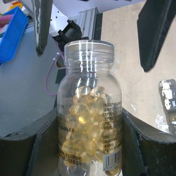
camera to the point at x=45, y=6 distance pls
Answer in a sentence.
The point at x=45, y=6 sits 11.0 cm from the camera.
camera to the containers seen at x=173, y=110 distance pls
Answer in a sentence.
The containers seen at x=173, y=110 sits 34.2 cm from the camera.
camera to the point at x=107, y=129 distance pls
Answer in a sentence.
The point at x=107, y=129 sits 9.4 cm from the camera.
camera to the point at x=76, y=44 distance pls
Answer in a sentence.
The point at x=76, y=44 sits 9.7 cm from the camera.
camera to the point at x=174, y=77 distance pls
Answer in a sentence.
The point at x=174, y=77 sits 40.2 cm from the camera.
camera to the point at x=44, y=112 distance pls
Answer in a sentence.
The point at x=44, y=112 sits 50.9 cm from the camera.
